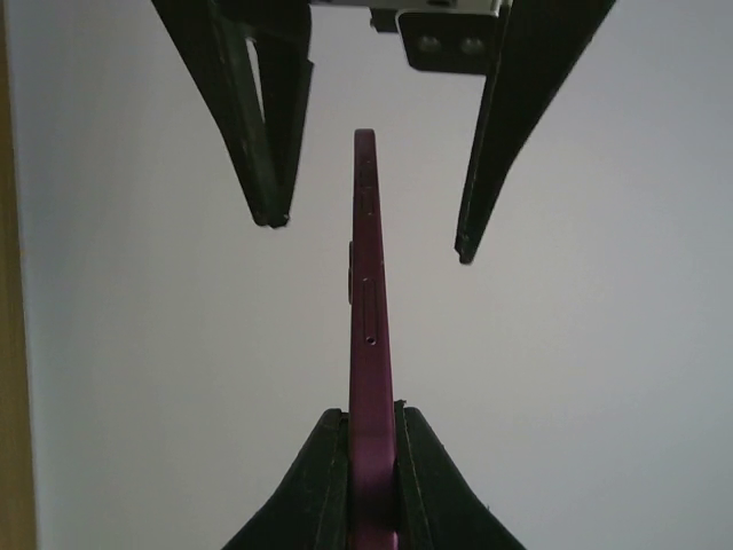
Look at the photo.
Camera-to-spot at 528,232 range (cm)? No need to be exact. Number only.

53

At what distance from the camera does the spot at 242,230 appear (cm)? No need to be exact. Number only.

52

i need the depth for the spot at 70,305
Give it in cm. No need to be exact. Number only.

50

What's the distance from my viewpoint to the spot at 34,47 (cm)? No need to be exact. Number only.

48

